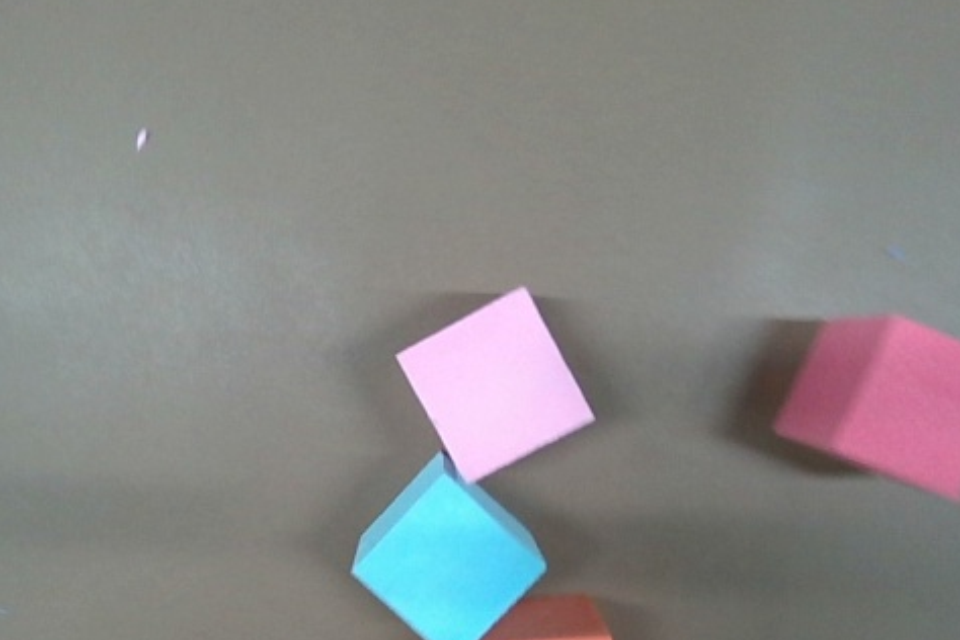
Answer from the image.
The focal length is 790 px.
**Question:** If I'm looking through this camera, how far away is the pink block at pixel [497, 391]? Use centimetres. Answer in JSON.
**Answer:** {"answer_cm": 32.0}

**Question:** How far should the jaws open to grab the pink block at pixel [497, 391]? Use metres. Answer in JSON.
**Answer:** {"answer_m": 0.058}

